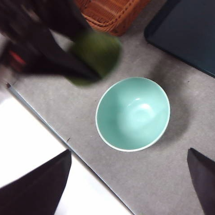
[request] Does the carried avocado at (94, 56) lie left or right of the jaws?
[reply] Left
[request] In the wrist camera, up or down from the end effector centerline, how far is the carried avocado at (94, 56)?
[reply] 4.7 centimeters up
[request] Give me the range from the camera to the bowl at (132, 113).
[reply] 36.4 centimeters
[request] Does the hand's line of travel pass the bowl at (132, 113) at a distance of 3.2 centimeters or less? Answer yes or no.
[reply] No
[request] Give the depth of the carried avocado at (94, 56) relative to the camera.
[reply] 19.2 centimeters
